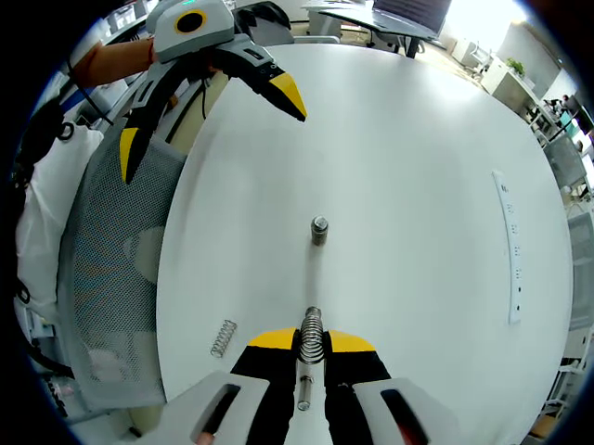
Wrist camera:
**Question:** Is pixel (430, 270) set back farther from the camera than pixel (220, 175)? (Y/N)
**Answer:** N.

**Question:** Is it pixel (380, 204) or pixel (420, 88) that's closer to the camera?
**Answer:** Pixel (380, 204).

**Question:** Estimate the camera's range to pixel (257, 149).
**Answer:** 25.8 centimeters.

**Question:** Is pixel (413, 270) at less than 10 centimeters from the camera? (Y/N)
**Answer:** N.

